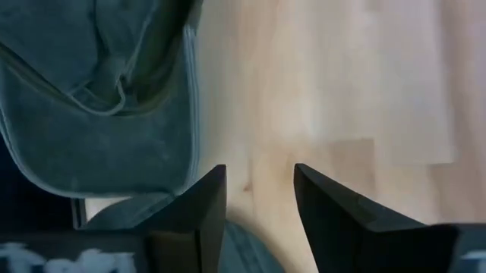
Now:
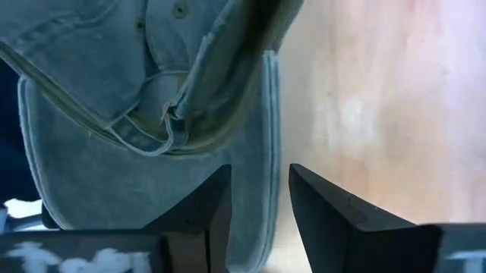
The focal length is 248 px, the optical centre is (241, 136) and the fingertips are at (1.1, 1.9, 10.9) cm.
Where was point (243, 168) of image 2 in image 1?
[180, 116]
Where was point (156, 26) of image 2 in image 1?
[106, 16]
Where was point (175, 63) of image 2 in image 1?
[122, 45]
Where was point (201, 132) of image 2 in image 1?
[146, 96]
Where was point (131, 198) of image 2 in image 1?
[92, 154]
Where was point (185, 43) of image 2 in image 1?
[130, 28]
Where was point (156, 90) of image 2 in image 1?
[107, 68]
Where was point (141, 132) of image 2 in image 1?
[97, 99]
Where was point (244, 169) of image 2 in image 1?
[179, 118]
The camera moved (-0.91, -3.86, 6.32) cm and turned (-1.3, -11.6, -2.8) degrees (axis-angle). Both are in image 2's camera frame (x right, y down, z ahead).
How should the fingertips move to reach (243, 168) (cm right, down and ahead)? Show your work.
Match in image 1: (180, 116)
Lens distortion: small
Without the rotation = (180, 116) rotated by (1.3, 11.6, 2.8) degrees = (232, 109)
Shift in y = 109 - 168 = -59 px
Pixels from centre = 109 - 136 = -27 px
Depth = (focal length * move down - pixels from centre * move ahead) / shift = (248 * (-3.86) - (-27) * 6.32) / (-59) = (-957.28 - (-170.64)) / (-59) = -786.64 / (-59) = 13.3 cm
Right of the camera = (x - centre x) * depth / focal length = (243 - 241) * 13.3 / 248 = 0.1 cm
Down from the camera = (y - centre y) * depth / focal length = (168 - 136) * 13.3 / 248 = 1.7 cm
From the fingertips = (right, down, depth) - fingertips = (0.1, 1.7, 13.3) - (1.1, 1.9, 10.9) = (-1.0, -0.2, 2.4) cm
Between the fingers? no
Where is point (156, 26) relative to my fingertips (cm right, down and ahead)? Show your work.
Match in image 1: (106, 16)
Lens distortion: small, but the parallax is too slight for a reliable depth
Depth by eye: about 16.3 cm
Right of the camera = (x - centre x) * depth / focal length = (156 - 241) * 16.3 / 248 = -5.6 cm
Down from the camera = (y - centre y) * depth / focal length = (26 - 136) * 16.3 / 248 = -7.2 cm
From the fingertips = (right, down, depth) - fingertips = (-5.6, -7.2, 16.3) - (1.1, 1.9, 10.9) = (-6.7, -9.1, 5.4) cm
Between the fingers? no
